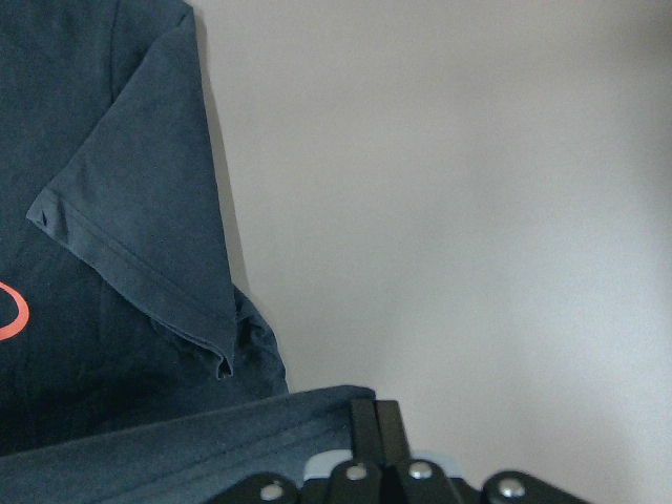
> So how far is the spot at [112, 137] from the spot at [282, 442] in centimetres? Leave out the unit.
24.9
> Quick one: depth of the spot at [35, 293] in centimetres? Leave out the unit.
31.8
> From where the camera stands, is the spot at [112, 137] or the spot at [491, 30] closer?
spot at [112, 137]
